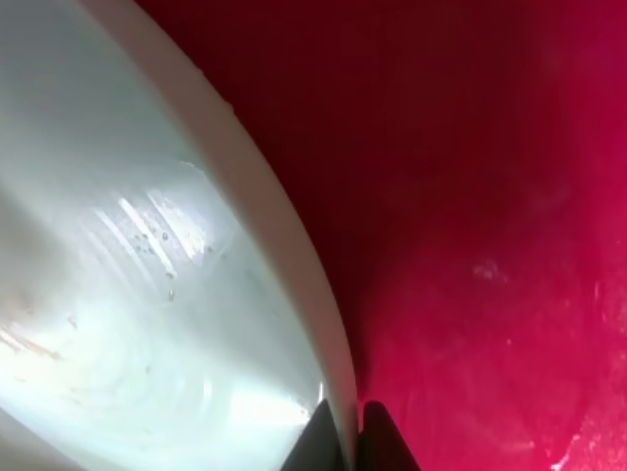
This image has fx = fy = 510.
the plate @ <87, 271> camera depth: 12 cm
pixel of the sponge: Sponge not visible
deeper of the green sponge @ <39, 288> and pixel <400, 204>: Can't see any green sponge
